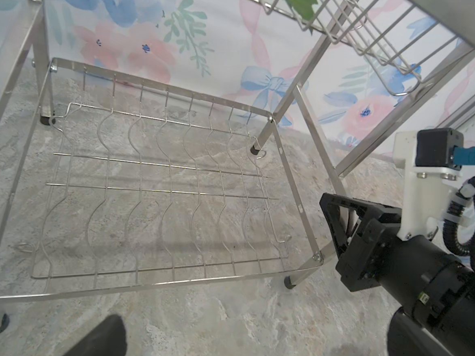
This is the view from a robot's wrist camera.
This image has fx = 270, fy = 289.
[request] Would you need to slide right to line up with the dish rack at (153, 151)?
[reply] No
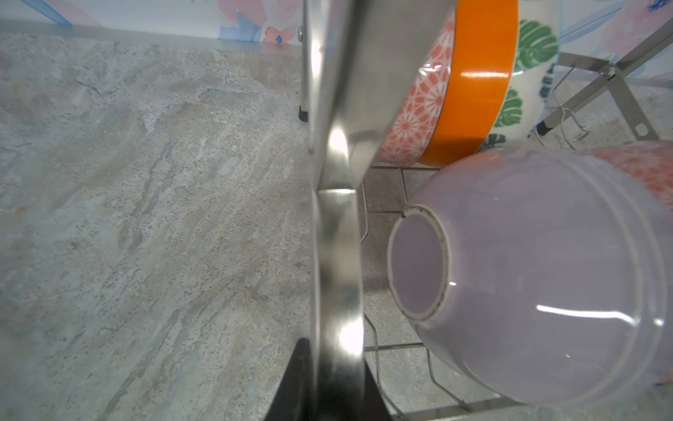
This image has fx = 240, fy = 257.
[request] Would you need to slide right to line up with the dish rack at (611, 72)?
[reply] Yes
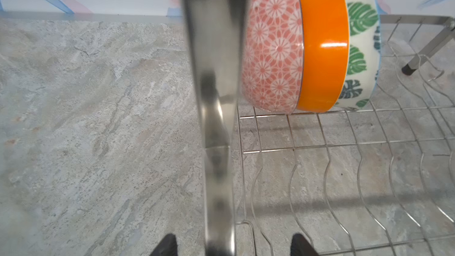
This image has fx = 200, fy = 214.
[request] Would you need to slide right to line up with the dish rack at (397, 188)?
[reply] Yes
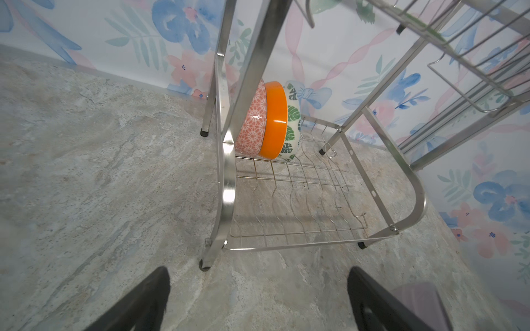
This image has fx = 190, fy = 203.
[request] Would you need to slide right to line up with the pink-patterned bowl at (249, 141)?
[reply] No
